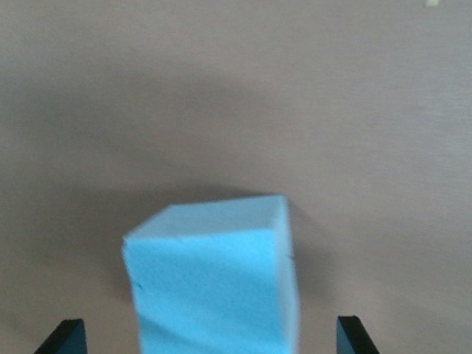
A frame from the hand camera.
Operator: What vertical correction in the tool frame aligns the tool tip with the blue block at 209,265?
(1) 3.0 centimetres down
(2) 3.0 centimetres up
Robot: (2)
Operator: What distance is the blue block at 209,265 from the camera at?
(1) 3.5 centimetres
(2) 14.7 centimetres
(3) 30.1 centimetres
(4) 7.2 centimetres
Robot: (2)
